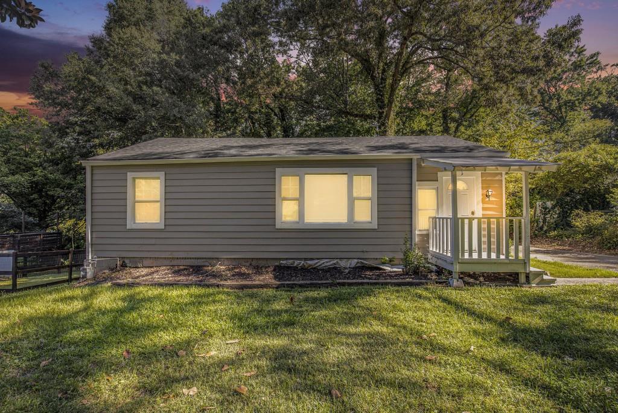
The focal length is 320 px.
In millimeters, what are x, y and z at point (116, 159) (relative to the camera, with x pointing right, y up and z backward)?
(-4484, 1095, -7500)

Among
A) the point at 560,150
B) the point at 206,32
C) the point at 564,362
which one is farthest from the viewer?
the point at 560,150

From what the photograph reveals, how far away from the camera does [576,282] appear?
5961 millimetres

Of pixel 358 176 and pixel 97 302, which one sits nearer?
pixel 97 302

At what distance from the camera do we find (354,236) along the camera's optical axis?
731cm

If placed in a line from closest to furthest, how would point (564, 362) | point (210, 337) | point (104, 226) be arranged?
point (564, 362) < point (210, 337) < point (104, 226)

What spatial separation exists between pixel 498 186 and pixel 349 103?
10071mm

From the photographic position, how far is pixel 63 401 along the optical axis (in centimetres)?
232

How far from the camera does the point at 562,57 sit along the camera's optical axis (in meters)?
12.8

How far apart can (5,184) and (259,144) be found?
1511 cm

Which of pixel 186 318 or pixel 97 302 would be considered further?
pixel 97 302

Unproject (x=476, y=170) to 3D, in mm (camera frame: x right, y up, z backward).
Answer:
(3012, 651, -5801)

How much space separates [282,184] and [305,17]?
9389mm

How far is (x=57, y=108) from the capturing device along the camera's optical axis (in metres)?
14.6

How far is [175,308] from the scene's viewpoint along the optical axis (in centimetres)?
443

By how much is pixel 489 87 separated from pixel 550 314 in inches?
468

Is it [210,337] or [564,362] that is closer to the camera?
[564,362]

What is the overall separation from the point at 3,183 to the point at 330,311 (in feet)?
62.4

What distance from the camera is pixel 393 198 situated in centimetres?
725

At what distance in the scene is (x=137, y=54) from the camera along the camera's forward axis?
52.0ft

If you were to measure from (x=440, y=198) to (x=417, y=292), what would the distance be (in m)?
3.48

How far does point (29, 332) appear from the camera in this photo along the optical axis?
3.65m

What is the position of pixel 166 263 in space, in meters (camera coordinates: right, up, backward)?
(-3.37, -1.34, -7.61)
